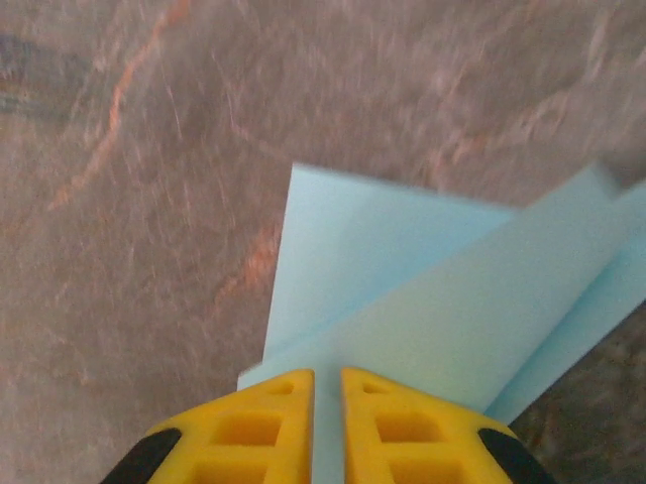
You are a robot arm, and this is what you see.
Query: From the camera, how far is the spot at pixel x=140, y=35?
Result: About 16.0 cm.
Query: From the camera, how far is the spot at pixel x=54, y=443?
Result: About 24.7 cm.
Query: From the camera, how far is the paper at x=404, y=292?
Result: About 8.4 cm.
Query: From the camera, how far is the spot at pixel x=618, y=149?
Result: About 6.6 cm.
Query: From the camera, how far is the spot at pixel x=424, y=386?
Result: About 7.9 cm.
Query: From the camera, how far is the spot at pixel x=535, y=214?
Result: About 7.0 cm.
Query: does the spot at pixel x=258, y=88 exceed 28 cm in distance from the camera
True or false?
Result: False.
